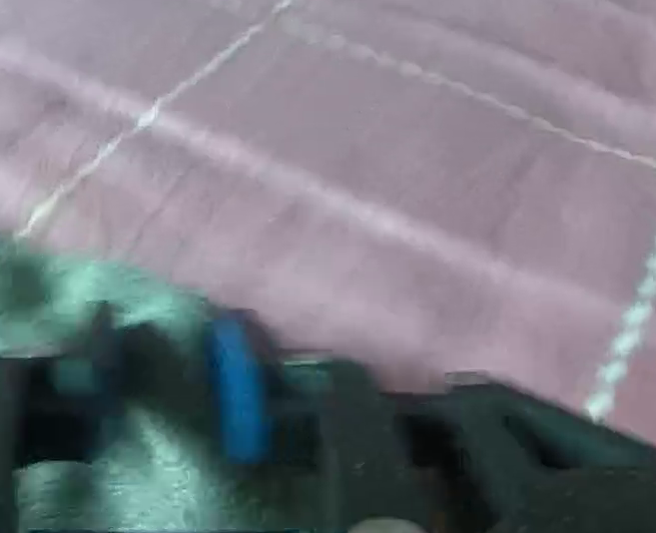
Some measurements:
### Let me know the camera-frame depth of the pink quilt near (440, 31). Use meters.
The depth is 0.233 m.

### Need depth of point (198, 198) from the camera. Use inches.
7.8 in or so.

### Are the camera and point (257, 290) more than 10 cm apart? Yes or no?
Yes.

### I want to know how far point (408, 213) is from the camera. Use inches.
I'd estimate 7.6 in.

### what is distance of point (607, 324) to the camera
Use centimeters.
It's roughly 17.4 cm from the lens.

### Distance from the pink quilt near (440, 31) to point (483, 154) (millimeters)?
Approximately 54 mm.

